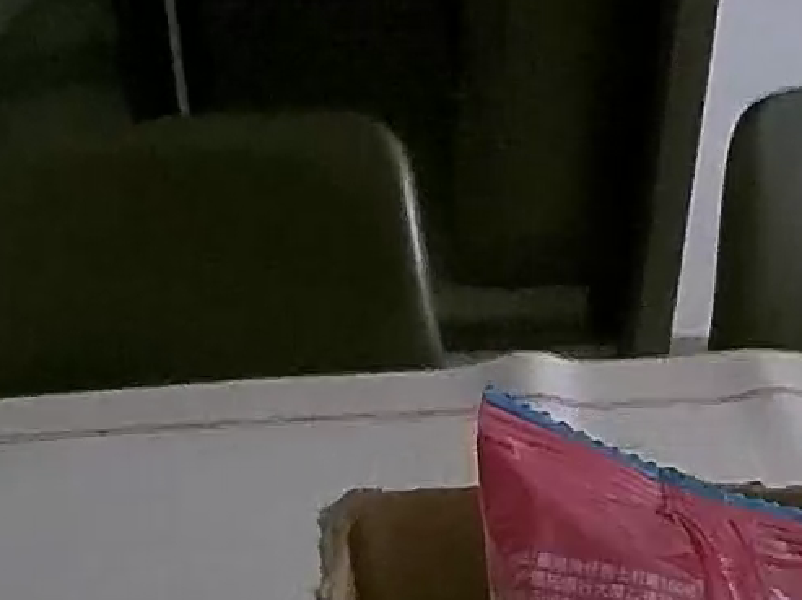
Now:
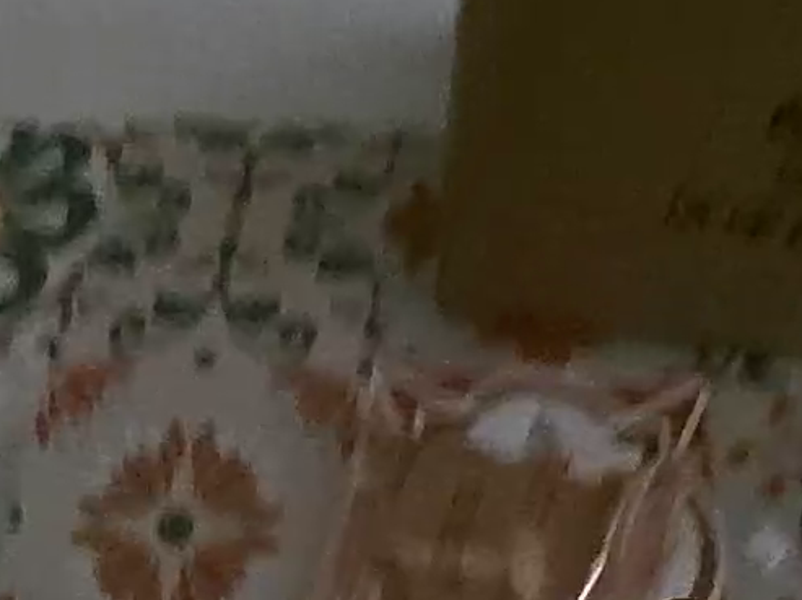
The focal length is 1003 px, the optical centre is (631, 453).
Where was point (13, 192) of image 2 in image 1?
out of view
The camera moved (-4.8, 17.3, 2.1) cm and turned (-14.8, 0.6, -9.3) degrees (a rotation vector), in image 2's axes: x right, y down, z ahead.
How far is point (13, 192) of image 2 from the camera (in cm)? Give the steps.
Same point in image 1: out of view, so can't triangulate
Depth by eye: about 26.5 cm
